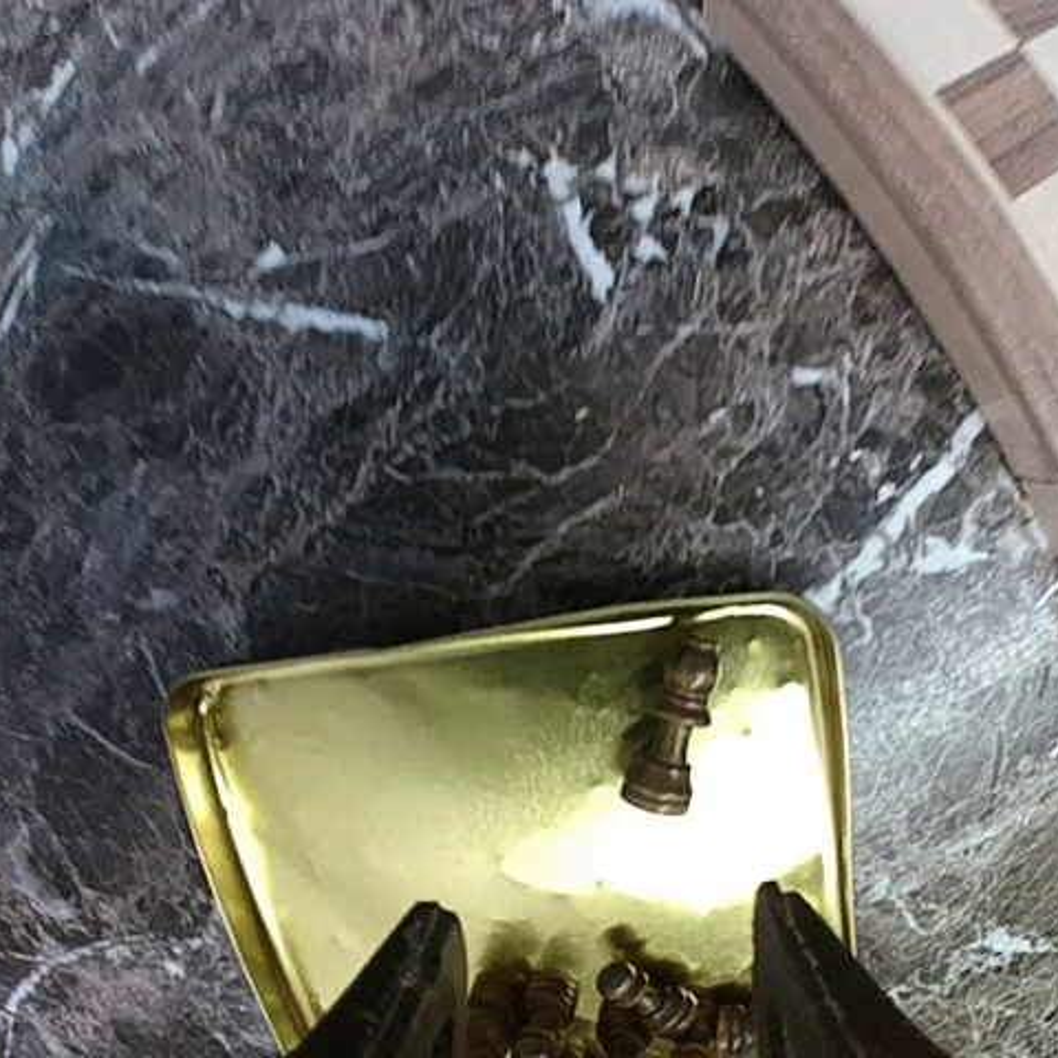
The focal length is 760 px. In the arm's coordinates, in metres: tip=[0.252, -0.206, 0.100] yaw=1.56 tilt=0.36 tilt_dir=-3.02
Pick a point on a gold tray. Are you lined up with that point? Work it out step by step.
Gold tray: at (369, 783)
Going straight down, the gripper lands at: (625, 729)
Error right in the image ≈ -0.068 m
Error up in the image ≈ -0.018 m
Image right, in the arm's axes = (cos(yaw), sin(yaw)) = (cos(1.56), sin(1.56)) = (0.011, 1.000)
Image up, in the arm's axes = (-sin(yaw), cos(yaw)) = (-1.000, 0.011)
Move = error right × image right + error up × image up = -0.068 × (0.011, 1.000) + (-0.018) × (-1.000, 0.011) = (0.017, -0.068) m
Goal = tip + move = (0.252, -0.206) + (0.017, -0.068) = (0.269, -0.274) m
Distance to move = √(0.017² + (-0.068)²) = 0.070 m
Lined up (within 0.02 m)? 0.070 ≥ 0.02, so no
